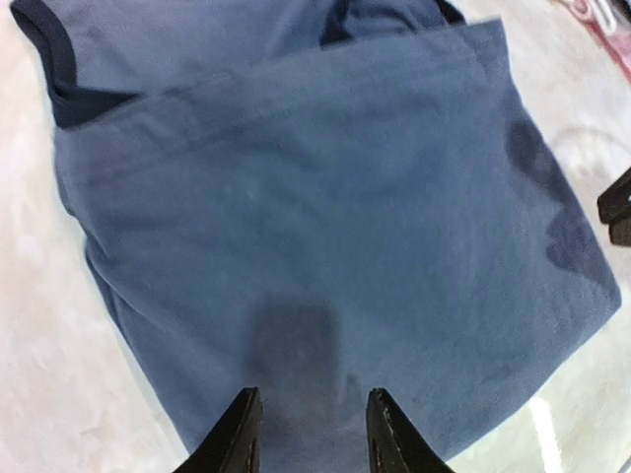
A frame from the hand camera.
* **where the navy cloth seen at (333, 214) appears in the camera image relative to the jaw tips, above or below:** Above.
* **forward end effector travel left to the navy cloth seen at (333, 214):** 8.3 cm.
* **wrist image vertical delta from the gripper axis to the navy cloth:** Up by 2.9 cm.
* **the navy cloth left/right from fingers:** Right by 0.9 cm.
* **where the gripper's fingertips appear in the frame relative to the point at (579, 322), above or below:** Below.
